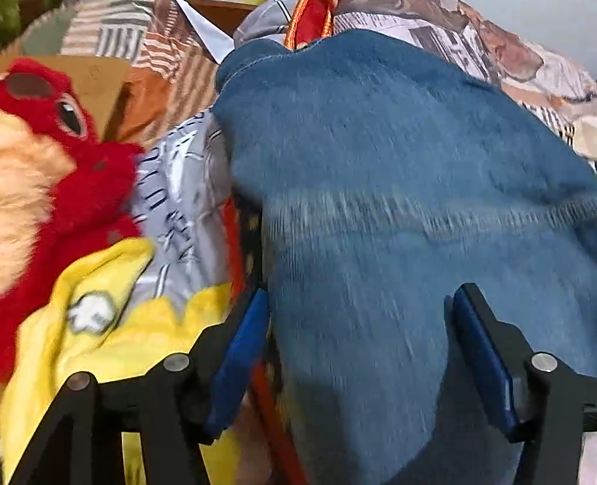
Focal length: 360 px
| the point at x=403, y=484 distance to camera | 8 cm |
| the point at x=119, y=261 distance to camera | 25 cm |
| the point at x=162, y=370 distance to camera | 8 cm |
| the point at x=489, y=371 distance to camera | 8 cm |
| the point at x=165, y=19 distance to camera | 53 cm |
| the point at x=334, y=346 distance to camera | 10 cm |
